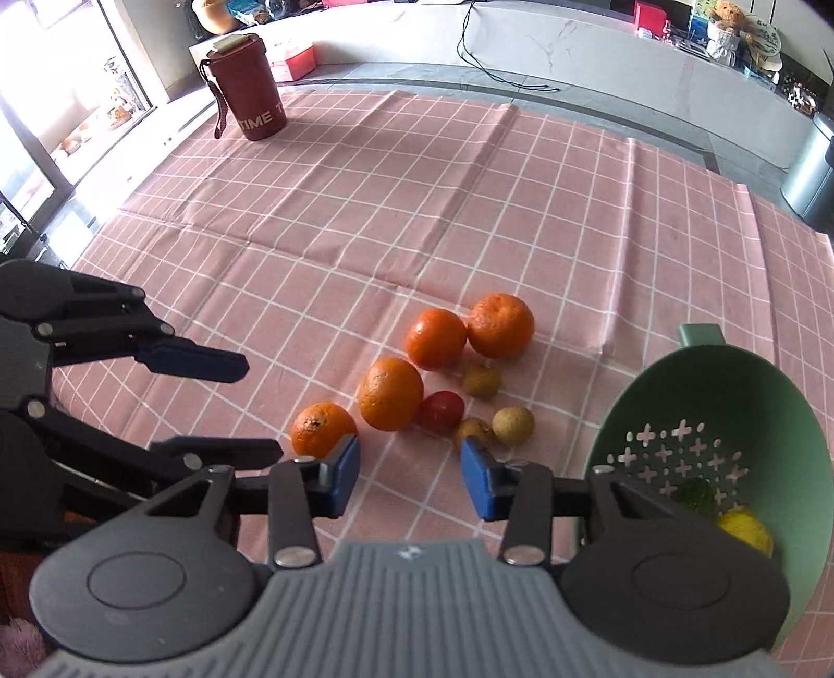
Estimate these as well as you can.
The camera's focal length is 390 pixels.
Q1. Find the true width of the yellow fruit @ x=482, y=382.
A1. 1.0 in.

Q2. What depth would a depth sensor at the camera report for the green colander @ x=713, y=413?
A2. 8.1 in.

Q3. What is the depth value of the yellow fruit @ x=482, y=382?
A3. 9.8 in.

